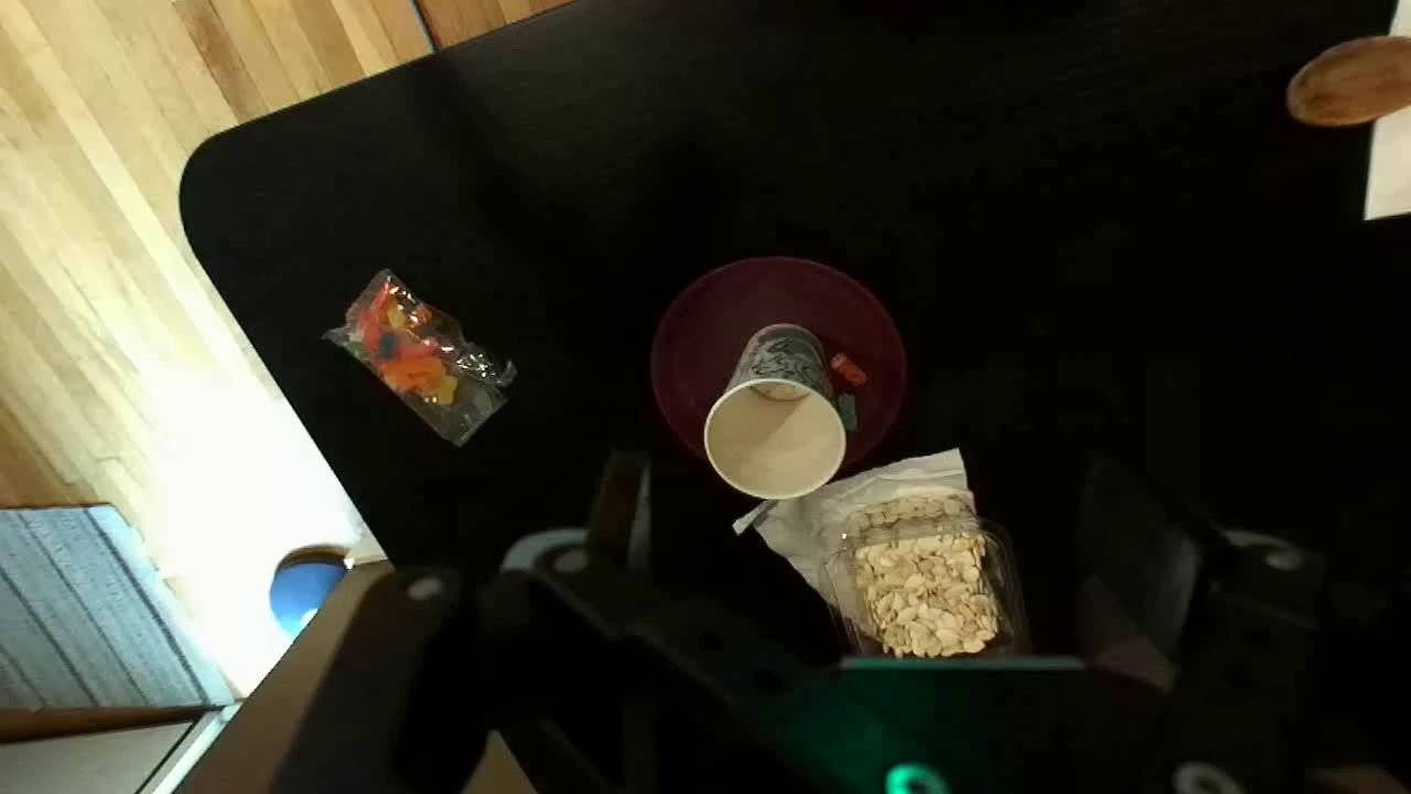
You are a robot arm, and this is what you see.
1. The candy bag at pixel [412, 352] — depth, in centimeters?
It's about 62.6 cm away.
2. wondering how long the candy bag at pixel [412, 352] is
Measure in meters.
0.134 m end to end.
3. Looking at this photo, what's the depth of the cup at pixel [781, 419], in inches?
It's 23.2 in away.
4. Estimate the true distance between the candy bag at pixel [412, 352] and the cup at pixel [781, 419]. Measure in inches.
Just about 11.4 in.
